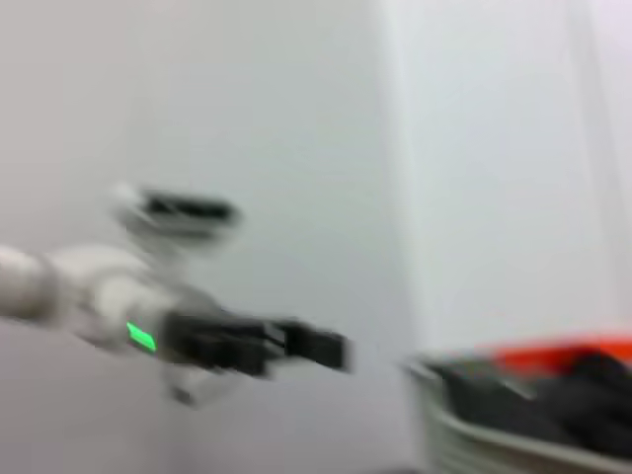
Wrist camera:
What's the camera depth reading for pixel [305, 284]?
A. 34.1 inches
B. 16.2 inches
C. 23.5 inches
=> A
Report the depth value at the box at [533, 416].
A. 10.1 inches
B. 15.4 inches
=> B
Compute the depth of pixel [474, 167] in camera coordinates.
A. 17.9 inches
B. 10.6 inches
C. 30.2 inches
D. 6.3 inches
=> C
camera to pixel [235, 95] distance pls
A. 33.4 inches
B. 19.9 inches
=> A
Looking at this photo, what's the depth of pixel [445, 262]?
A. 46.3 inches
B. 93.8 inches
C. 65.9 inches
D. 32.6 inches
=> D
